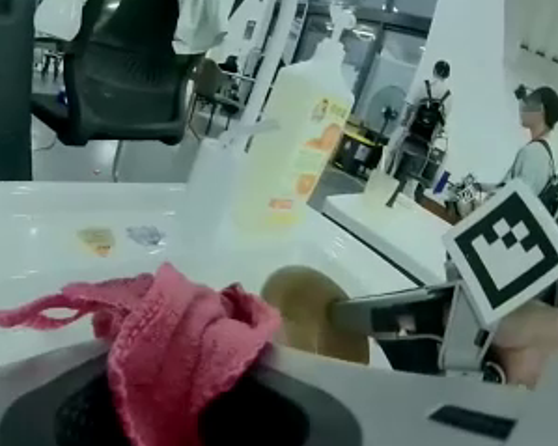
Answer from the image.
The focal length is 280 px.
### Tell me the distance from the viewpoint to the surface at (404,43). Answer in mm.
4541 mm

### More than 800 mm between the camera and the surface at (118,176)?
yes

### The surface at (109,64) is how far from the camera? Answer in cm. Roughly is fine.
60 cm

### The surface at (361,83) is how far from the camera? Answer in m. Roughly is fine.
5.03 m

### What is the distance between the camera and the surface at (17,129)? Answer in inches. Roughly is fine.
13 in

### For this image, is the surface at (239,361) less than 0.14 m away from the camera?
yes

